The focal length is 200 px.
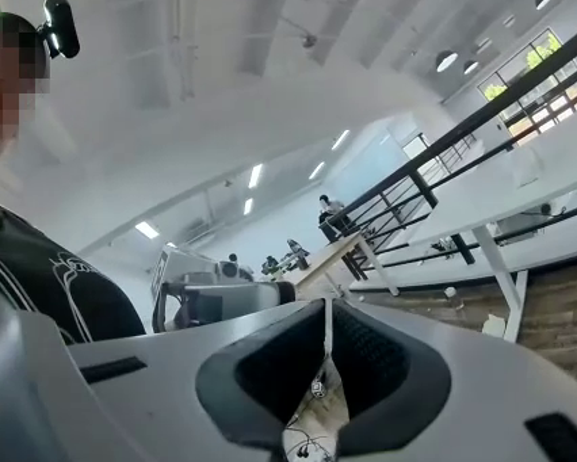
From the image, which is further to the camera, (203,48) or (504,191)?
(203,48)

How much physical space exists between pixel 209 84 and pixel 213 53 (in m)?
0.53

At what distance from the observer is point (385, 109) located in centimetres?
415.9

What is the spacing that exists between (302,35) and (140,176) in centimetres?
281.4

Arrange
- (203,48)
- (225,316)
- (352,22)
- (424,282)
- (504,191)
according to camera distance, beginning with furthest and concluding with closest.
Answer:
1. (352,22)
2. (203,48)
3. (424,282)
4. (504,191)
5. (225,316)

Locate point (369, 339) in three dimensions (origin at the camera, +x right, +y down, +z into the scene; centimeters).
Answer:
(3.2, 4.7, 7.8)

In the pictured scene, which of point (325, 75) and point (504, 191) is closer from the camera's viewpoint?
point (504, 191)

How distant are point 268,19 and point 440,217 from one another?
11.442 ft

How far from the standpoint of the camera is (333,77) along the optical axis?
3.73 meters

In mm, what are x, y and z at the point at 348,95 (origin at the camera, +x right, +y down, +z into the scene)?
(1247, -3005, 3797)

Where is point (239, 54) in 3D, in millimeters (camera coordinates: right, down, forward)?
(-911, -2714, 2576)

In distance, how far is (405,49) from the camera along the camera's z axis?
3.64 meters

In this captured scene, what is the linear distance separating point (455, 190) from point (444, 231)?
46.5cm

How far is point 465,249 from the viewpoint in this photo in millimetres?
1295

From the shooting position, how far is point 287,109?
322.7cm

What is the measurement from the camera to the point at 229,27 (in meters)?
2.03

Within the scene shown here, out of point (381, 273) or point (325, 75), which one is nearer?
point (381, 273)

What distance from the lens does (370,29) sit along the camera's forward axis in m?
2.94

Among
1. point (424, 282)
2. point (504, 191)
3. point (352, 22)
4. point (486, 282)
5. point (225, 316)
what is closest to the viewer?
point (225, 316)

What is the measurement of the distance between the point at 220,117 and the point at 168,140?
826 mm

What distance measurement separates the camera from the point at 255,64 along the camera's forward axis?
2.92 metres

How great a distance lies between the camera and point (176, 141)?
100.83 inches

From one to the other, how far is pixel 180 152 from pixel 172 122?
0.52m
